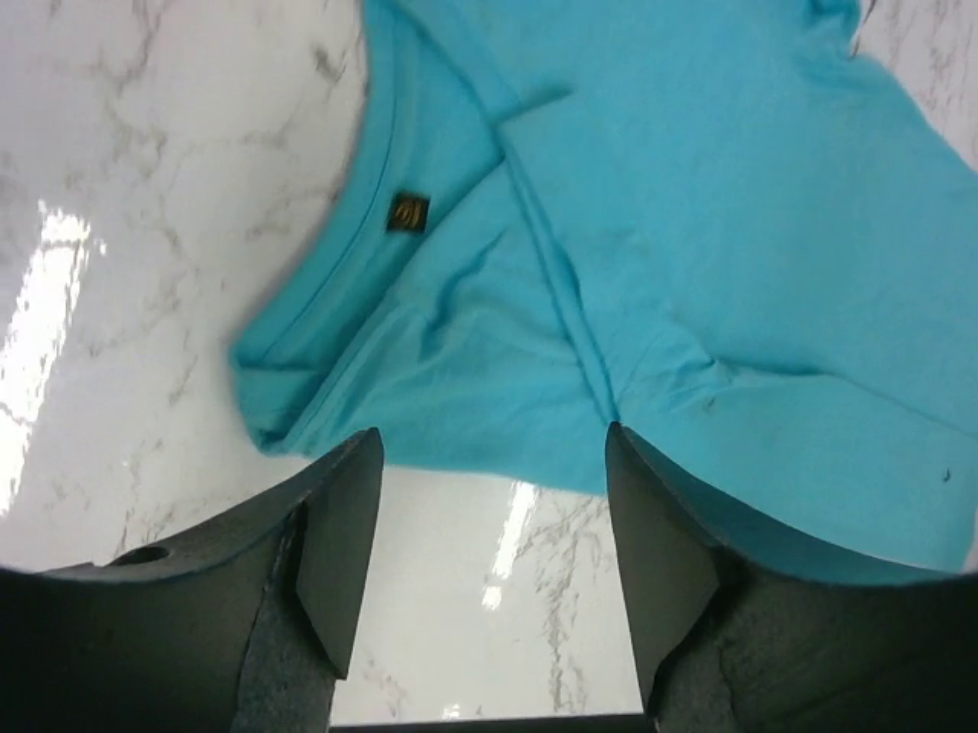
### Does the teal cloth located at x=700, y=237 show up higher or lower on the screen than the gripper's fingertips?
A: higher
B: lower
A

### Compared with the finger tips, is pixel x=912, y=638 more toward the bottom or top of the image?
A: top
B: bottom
B

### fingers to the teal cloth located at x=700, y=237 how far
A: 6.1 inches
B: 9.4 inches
B

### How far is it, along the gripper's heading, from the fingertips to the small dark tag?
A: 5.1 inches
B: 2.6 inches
A

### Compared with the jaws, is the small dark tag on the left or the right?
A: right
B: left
B

